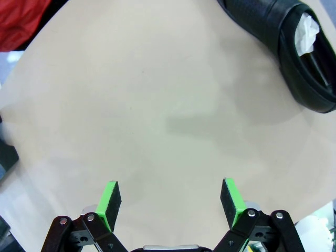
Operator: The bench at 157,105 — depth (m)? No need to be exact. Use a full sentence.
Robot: The bench at 157,105 has a depth from the camera of 0.28 m.
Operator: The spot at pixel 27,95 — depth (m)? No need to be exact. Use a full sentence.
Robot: The spot at pixel 27,95 has a depth from the camera of 0.34 m.
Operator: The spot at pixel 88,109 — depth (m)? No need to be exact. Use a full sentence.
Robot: The spot at pixel 88,109 has a depth from the camera of 0.31 m.
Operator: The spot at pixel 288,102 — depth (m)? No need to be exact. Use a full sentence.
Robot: The spot at pixel 288,102 has a depth from the camera of 0.24 m.
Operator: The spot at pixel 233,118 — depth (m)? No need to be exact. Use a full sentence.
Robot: The spot at pixel 233,118 has a depth from the camera of 0.27 m.
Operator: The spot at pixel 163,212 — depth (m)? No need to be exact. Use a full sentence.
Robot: The spot at pixel 163,212 has a depth from the camera of 0.33 m.
